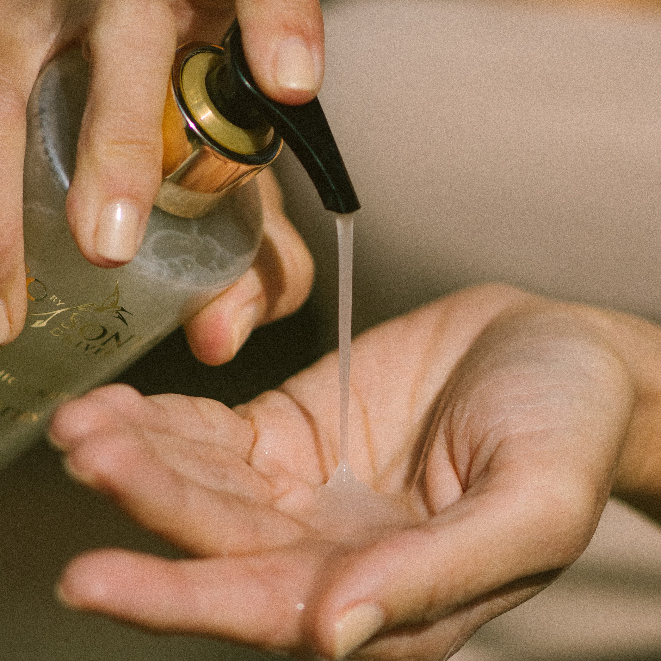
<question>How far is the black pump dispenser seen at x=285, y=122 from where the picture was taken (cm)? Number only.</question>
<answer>19.1</answer>
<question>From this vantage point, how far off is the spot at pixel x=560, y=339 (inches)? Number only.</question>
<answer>9.1</answer>
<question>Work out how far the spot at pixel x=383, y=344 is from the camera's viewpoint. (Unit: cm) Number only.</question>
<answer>27.4</answer>
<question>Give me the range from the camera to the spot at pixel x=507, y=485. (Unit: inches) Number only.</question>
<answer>7.2</answer>
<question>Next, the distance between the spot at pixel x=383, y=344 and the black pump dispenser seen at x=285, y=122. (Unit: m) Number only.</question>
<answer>0.098</answer>
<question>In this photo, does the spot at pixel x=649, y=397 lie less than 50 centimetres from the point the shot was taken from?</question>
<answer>yes</answer>
